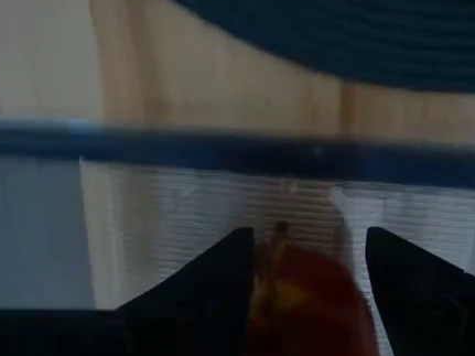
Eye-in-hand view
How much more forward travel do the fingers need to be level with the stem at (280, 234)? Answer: Approximately 0.040 m.
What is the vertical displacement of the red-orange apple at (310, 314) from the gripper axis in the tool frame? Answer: 0.024 m down.
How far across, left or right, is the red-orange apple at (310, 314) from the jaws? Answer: 0.002 m to the left.
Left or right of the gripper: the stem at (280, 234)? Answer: Left.
